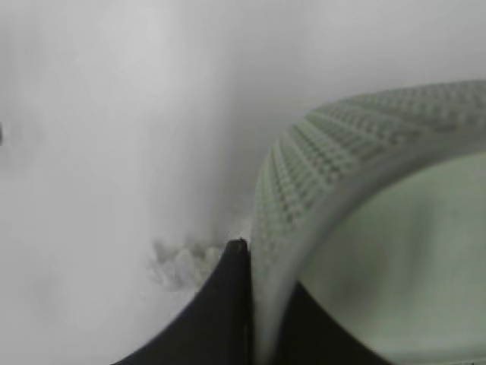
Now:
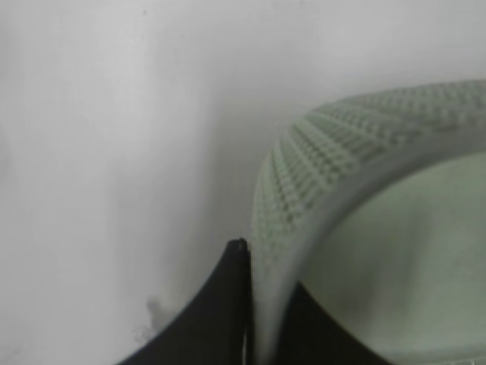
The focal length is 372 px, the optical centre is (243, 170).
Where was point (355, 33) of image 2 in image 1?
[307, 30]
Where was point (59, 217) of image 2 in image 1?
[80, 180]
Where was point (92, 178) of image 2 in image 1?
[103, 149]
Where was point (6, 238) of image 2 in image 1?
[39, 197]
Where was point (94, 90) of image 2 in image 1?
[102, 80]
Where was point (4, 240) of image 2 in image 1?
[38, 198]
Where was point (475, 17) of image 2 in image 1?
[405, 12]
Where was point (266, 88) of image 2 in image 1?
[237, 75]
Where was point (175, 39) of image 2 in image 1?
[163, 38]
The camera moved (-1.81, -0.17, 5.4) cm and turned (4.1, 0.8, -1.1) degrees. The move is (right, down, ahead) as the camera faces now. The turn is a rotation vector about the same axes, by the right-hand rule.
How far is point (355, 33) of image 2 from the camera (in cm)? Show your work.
Match in image 1: (307, 30)
Lens distortion: small
With the camera's turn undone = (307, 30) rotated by (-4.1, -0.8, 1.1) degrees = (303, 61)
Shift in x = 303 - 355 = -52 px
Pixels from centre = 303 - 243 = 60 px
Depth = (focal length * move right - pixels from centre * move ahead) / shift = (372 * (-1.81) - 60 * 5.4) / (-52) = (-673.32 - 324) / (-52) = -997.32 / (-52) = 19.2 cm
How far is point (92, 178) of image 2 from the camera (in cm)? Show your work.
Match in image 1: (103, 149)
Lens distortion: small
With the camera's turn undone = (103, 149) rotated by (-4.1, -0.8, 1.1) degrees = (97, 173)
Shift in x = 97 - 92 = 5 px, too small to triangulate
Estimated depth ≈ 19.2 cm
